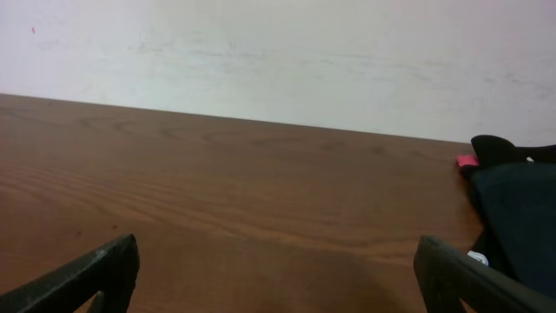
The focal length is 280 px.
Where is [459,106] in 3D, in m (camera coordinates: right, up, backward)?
(0.357, 0.095, -0.544)

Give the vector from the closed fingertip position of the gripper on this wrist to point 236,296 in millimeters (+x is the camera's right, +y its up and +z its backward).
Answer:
(-36, -98, -171)

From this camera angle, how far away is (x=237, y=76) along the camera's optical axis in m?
0.60

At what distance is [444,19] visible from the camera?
483 millimetres

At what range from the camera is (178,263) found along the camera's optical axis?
29.6 centimetres

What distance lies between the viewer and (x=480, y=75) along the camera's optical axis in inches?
20.13

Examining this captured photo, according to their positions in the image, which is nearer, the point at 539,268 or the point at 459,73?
the point at 539,268

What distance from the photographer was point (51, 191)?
1.284 ft

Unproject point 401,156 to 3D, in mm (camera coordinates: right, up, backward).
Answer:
(231, -3, -514)

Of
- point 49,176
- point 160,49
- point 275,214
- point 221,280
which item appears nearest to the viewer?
point 221,280

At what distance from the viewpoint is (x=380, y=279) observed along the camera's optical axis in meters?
0.29

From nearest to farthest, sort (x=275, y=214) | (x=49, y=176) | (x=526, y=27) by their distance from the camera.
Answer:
(x=275, y=214) < (x=49, y=176) < (x=526, y=27)

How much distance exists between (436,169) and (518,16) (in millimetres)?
285

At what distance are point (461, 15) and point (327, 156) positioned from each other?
0.33m

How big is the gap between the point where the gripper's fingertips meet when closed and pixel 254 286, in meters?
0.20

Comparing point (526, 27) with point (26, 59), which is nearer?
point (526, 27)

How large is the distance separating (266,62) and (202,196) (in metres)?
0.32

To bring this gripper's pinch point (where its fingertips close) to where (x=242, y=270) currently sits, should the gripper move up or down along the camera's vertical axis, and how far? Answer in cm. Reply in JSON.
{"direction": "down", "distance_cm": 8.5}

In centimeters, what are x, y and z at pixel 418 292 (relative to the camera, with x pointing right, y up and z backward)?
(14.0, -13.4, -27.4)

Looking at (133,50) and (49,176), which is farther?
(133,50)

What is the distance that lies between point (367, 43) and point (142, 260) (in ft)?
1.64

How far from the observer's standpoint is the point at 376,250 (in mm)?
318

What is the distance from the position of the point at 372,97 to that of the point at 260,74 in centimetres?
23.4

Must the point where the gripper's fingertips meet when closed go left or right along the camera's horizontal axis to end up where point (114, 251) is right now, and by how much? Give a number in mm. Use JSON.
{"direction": "left", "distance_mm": 47}

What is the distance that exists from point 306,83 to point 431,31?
0.24 meters

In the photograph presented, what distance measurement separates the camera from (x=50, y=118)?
1.991 ft

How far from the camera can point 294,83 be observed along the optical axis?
0.58 m
